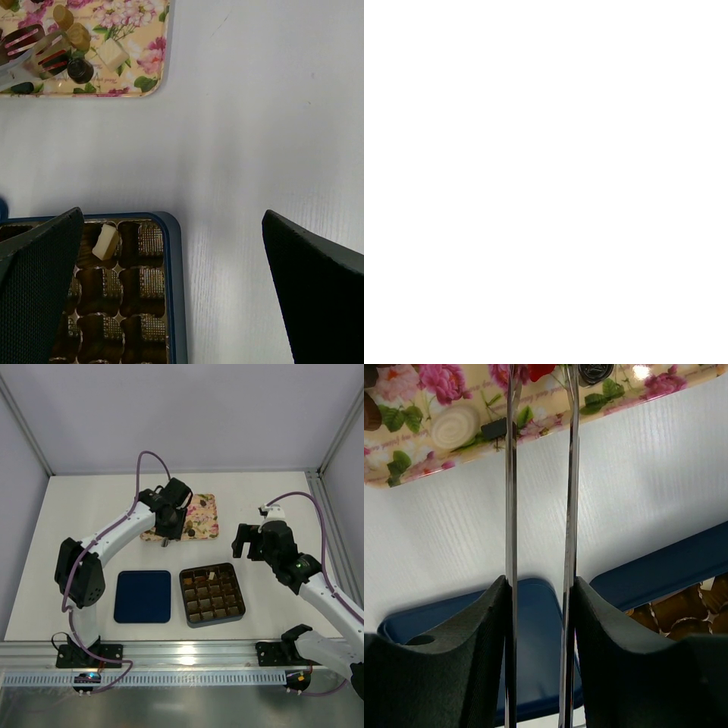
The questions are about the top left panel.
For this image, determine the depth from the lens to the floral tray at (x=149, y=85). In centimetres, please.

Maybe 32.6 cm.

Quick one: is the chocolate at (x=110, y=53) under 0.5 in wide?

no

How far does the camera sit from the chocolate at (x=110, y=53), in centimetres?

It's about 32.0 cm away.

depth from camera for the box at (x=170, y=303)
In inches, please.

9.8 in from the camera.

